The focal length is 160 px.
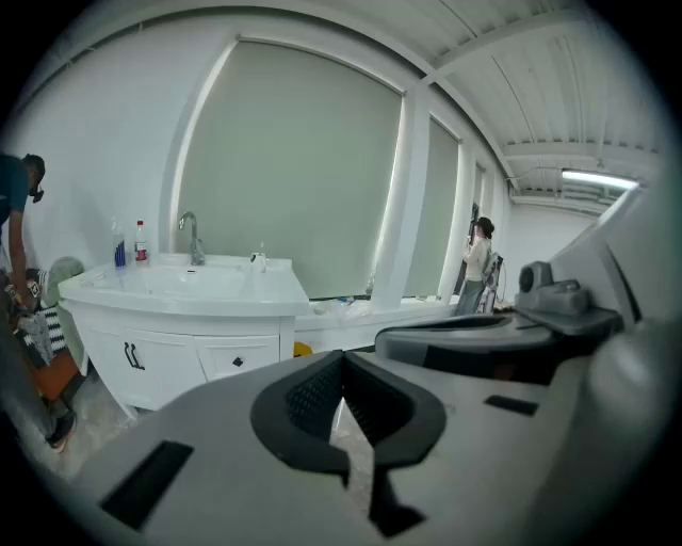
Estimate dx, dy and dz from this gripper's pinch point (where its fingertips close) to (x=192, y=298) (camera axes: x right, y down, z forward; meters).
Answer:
(-0.412, 0.016, 0.233)

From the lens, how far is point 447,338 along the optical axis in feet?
0.221

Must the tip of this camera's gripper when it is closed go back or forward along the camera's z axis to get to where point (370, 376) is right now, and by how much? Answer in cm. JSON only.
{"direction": "back", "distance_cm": 3.4}

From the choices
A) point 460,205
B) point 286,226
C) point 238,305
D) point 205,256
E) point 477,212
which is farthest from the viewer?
point 477,212

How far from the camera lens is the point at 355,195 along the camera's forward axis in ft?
3.925

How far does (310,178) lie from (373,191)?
1.774 feet

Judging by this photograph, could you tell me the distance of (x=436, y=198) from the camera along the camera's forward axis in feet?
5.025

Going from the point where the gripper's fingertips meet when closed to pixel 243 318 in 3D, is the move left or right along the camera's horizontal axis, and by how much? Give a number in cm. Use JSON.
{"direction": "left", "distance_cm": 30.8}

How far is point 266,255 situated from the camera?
40.34 inches

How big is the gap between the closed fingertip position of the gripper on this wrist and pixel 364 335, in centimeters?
131.8

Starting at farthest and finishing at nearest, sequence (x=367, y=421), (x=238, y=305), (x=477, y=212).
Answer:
1. (x=477, y=212)
2. (x=238, y=305)
3. (x=367, y=421)

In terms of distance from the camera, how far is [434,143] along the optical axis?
53.58 inches

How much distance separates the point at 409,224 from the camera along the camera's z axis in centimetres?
125.0

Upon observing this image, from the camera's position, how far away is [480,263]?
1.640 meters

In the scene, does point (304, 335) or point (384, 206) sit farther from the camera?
point (384, 206)

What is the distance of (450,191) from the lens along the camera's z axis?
161.6 centimetres

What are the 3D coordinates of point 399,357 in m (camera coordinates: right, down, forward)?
(0.036, 0.053, 0.090)

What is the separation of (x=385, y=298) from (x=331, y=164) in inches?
44.96

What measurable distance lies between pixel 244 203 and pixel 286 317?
809mm

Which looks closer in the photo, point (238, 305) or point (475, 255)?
point (238, 305)

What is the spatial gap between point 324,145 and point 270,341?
125.6 centimetres

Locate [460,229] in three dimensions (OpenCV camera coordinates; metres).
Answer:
(1.462, -0.525, 1.667)

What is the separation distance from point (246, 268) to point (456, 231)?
2.194m

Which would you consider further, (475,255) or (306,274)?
(475,255)

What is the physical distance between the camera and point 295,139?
0.885 meters

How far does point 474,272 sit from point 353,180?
1.816 metres

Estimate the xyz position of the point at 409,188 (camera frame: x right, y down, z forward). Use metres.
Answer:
(0.558, -0.689, 1.165)
